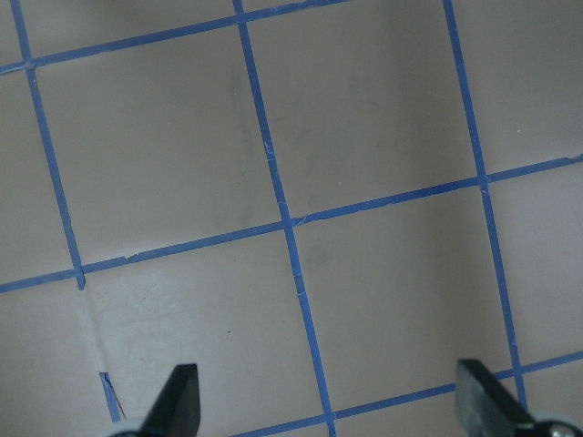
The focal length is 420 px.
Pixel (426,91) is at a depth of 49.3cm.
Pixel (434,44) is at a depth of 49.1cm.
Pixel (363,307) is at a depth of 50.5cm.
